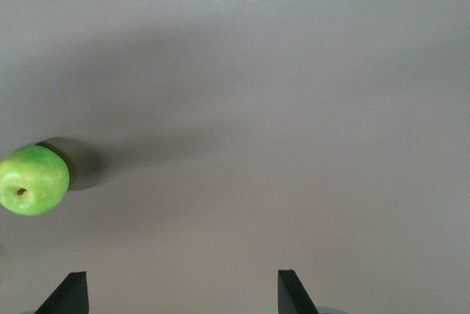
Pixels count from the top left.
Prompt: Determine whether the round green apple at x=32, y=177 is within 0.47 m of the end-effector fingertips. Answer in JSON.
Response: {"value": true}

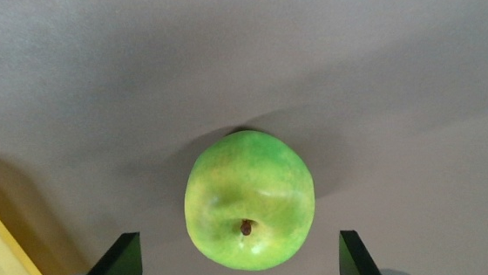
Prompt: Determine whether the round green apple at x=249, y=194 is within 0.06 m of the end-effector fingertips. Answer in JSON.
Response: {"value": true}

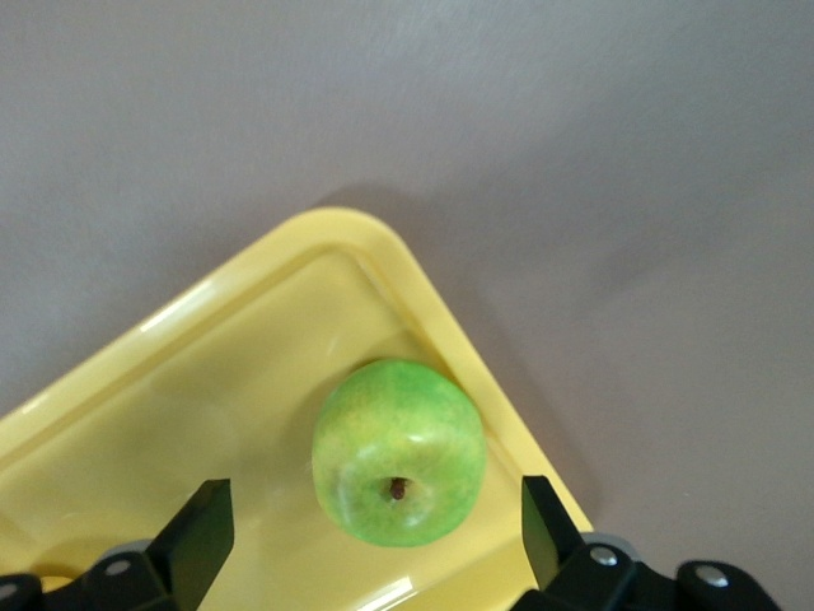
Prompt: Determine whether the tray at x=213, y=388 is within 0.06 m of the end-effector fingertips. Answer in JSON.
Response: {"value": false}

